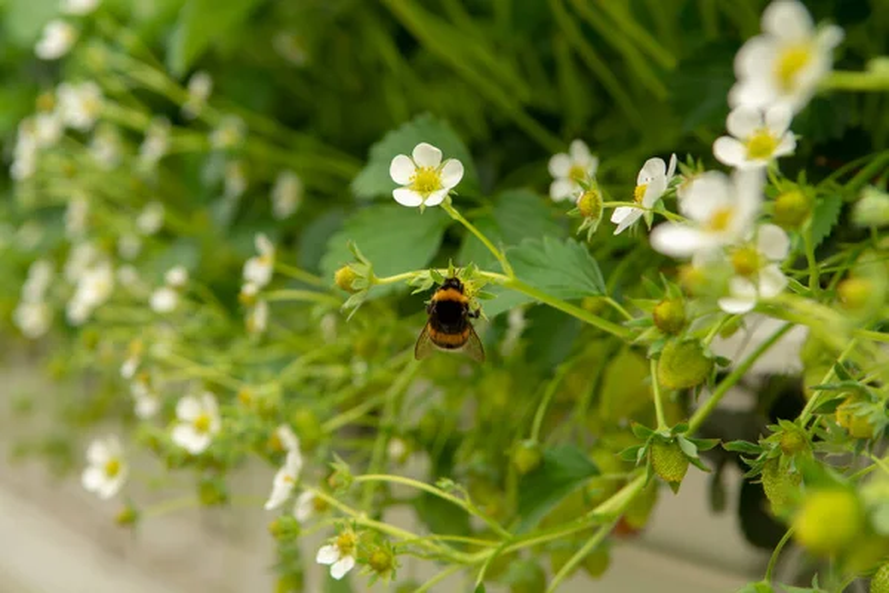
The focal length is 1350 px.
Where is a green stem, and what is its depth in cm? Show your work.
Pixel: (734, 380)
Endpoints: (689, 433), (787, 323)
Apparent size = √((787 - 689)² + (433 - 323)²) = 147 px
Actual size ≈ 4.1 cm
Depth = focal length × actual size / apparent size = 1350 × 4.1 / 147 = 37.7 cm
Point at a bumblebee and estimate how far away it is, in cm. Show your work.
Pixel: (449, 323)
Endpoints: (448, 350), (452, 277)
Apparent size = √((452 - 448)² + (350 - 277)²) = 73 px
Actual size ≈ 2.0 cm
Depth = focal length × actual size / apparent size = 1350 × 2.0 / 73 = 37.0 cm
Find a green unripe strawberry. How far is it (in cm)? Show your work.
Pixel: (828, 521)
Endpoints: (799, 543), (858, 500)
Apparent size = √((858 - 799)² + (543 - 500)²) = 73 px
Actual size ≈ 1.4 cm
Depth = focal length × actual size / apparent size = 1350 × 1.4 / 73 = 25.9 cm
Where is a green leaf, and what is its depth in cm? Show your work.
Pixel: (387, 240)
Endpoints: (322, 258), (449, 223)
Apparent size = √((449 - 322)² + (258 - 223)²) = 132 px
Actual size ≈ 4.3 cm
Depth = focal length × actual size / apparent size = 1350 × 4.3 / 132 = 44.0 cm
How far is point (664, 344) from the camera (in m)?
0.325
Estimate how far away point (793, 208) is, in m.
0.309
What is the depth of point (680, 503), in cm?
56.4
